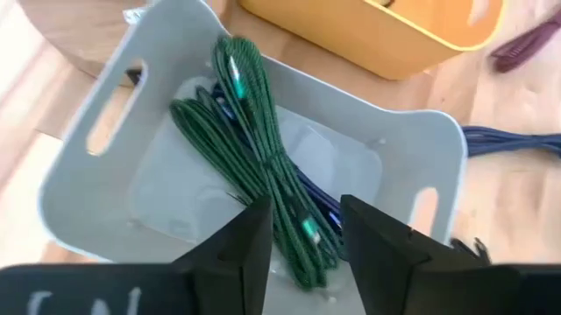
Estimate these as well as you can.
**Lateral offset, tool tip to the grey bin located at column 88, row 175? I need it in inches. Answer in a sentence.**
The arm's lateral step to align the jaws with the grey bin located at column 88, row 175 is 4.6 inches left.

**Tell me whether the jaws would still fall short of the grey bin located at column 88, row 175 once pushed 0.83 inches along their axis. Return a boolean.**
true

